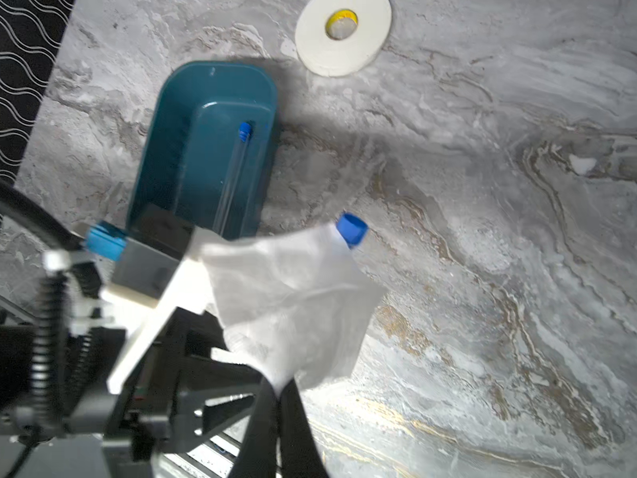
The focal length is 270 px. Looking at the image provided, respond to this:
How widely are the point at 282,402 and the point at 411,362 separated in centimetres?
27.0

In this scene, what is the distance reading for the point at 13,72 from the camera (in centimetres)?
42.2

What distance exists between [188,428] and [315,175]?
0.28 meters

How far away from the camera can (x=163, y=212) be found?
12.6 centimetres

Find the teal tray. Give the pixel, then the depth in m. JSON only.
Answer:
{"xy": [176, 136], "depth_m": 0.349}

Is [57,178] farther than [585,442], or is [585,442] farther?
[57,178]

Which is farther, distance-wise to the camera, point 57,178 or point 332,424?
point 57,178

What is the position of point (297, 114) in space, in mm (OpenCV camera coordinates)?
(-30, -157, 358)

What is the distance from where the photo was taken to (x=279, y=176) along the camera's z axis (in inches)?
13.88

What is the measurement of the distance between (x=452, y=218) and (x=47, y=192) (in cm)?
62.9

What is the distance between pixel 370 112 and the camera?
13.60 inches

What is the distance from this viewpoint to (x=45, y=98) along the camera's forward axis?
1.400 ft

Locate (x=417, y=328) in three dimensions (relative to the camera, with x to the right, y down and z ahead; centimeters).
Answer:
(10.6, 9.1, 31.3)

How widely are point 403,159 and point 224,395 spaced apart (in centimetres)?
29.5

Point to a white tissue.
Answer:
(284, 290)

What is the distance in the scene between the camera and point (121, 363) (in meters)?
0.13

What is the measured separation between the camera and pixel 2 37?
0.40 meters

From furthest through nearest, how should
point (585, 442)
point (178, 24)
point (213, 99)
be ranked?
point (178, 24), point (213, 99), point (585, 442)

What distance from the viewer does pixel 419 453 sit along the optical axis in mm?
300
